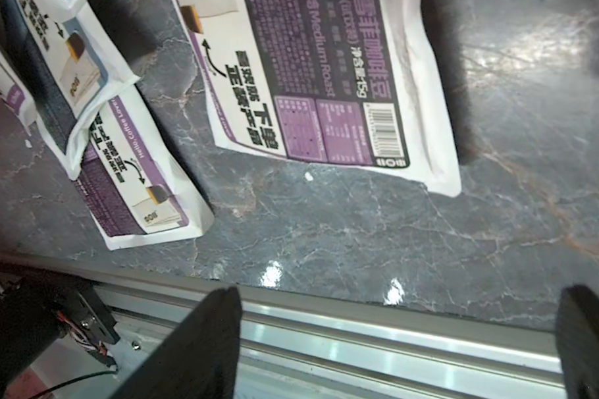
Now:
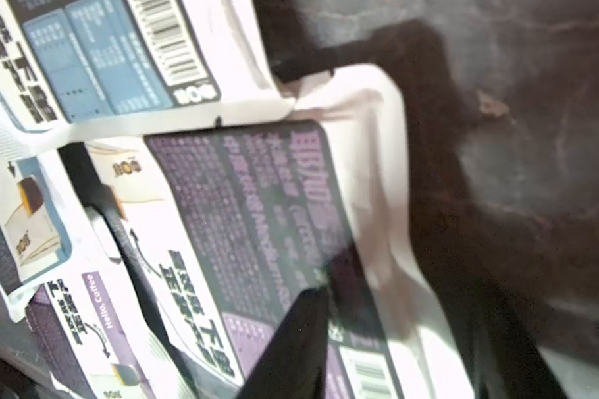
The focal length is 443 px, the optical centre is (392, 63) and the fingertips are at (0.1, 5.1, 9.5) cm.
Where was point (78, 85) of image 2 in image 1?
out of view
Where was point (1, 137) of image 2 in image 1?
[51, 10]
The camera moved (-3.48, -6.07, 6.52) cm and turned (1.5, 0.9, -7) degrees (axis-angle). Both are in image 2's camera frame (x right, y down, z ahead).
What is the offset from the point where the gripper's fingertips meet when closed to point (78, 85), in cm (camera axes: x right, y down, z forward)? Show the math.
In image 1: out of view, so can't triangulate
Depth ≈ 10.9 cm
Right of the camera = (x - centre x) * depth / focal length = (78 - 392) * 10.9 / 443 = -7.7 cm
Down from the camera = (y - centre y) * depth / focal length = (85 - 63) * 10.9 / 443 = 0.5 cm
Offset = (right, down, depth) - fingertips = (-7.7, 0.5, 10.9) - (0.1, 5.1, 9.5) = (-7.8, -4.6, 1.4) cm
Between the fingers? no
